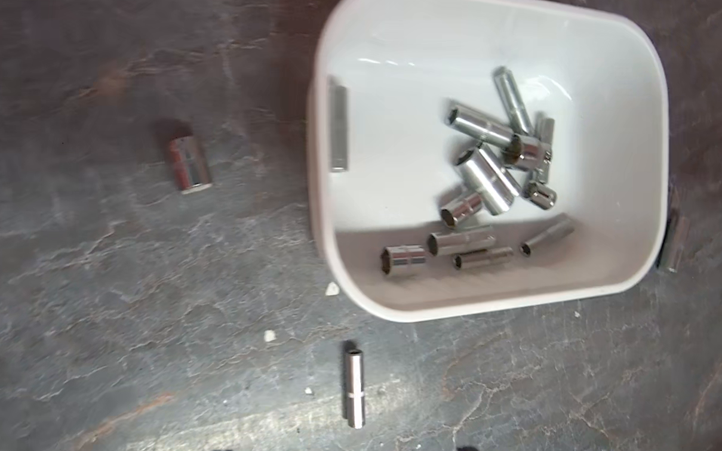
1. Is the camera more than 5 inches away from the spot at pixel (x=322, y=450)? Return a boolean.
true
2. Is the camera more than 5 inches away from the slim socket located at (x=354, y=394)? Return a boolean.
true
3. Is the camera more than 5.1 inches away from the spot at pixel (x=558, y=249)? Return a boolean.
true
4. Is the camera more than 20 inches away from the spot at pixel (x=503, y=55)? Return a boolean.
false
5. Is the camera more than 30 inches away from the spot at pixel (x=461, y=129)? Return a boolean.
false
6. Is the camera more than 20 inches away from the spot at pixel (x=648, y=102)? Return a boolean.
false
